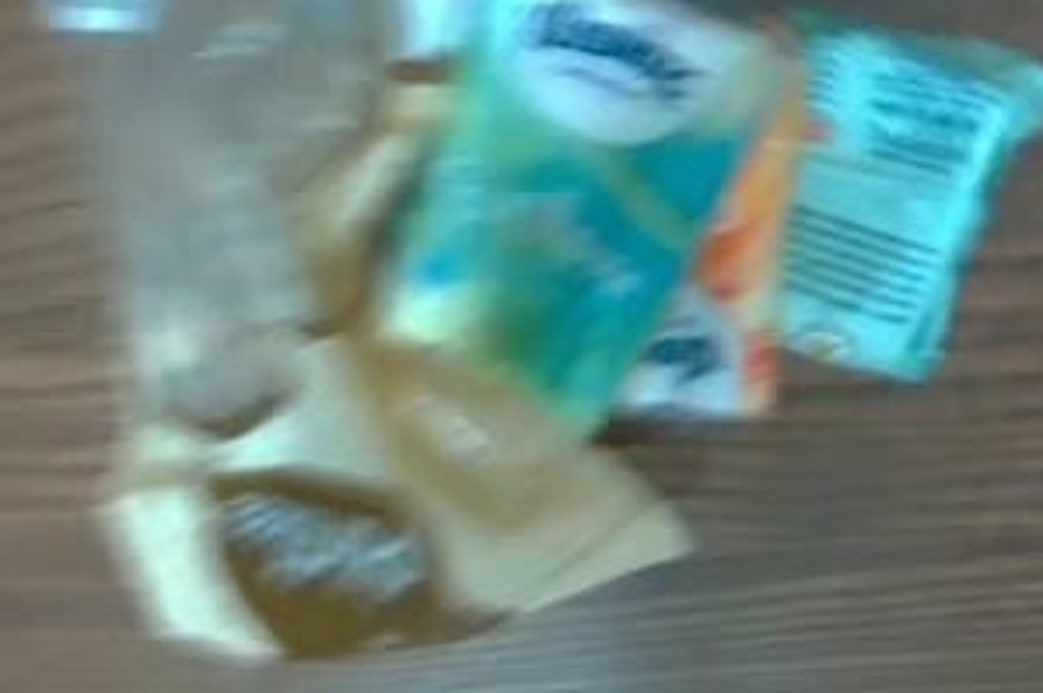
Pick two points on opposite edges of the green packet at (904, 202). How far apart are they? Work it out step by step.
True span ≈ 6.7 cm
Opposite edges: (878, 372), (931, 37)
Span in the image = √((931 − 878)² + (372 − 37)²) = 339 px
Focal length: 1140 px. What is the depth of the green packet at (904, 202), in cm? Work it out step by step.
Depth = focal length × true span ÷ span in the image = 1140 × 6.7 ÷ 339 = 22.5 cm
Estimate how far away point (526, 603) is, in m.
0.239
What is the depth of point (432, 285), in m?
0.207
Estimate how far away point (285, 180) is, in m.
0.203
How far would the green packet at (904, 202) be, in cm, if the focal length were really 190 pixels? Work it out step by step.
Depth = focal length × true span ÷ span in the image = 190 × 6.7 ÷ 339 = 3.8 cm
